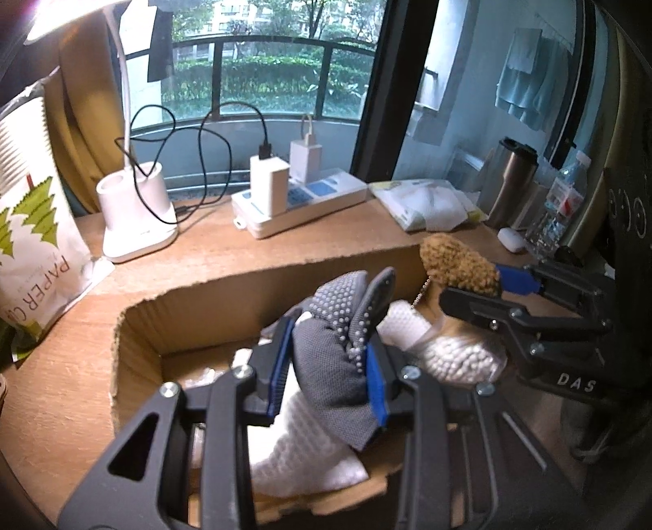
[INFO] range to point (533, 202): 0.341 meters
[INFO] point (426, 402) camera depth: 0.063 meters
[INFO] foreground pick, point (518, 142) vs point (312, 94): point (518, 142)
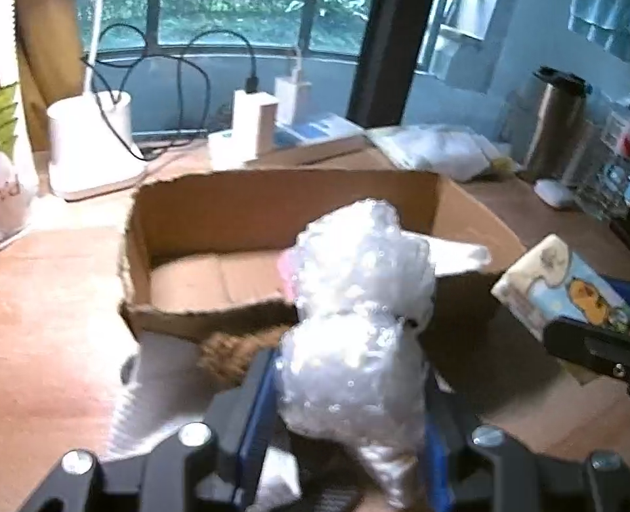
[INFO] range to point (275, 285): 0.296 meters
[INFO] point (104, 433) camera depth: 0.186 meters
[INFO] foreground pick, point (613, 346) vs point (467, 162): point (613, 346)
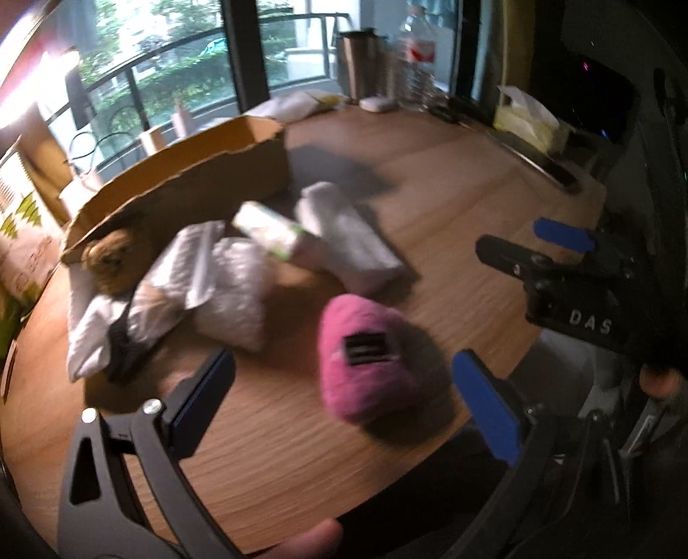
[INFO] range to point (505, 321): 0.165 meters
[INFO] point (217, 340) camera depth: 0.168 meters
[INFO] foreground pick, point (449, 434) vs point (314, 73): point (449, 434)
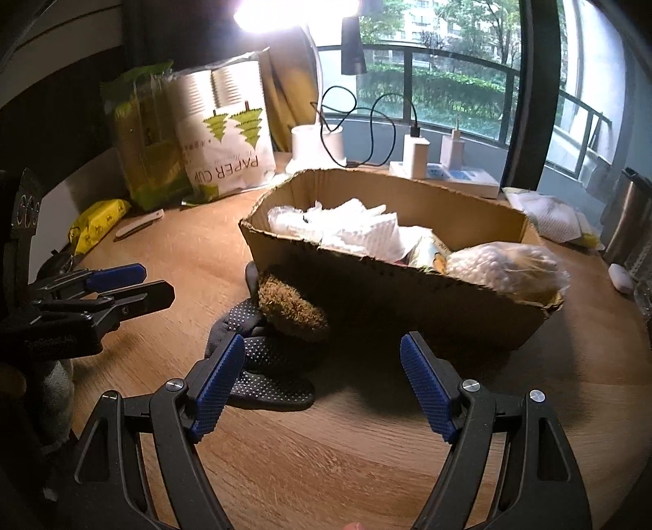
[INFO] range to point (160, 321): 0.210 meters
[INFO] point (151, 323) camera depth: 0.209 meters
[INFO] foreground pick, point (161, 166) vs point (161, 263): point (161, 263)
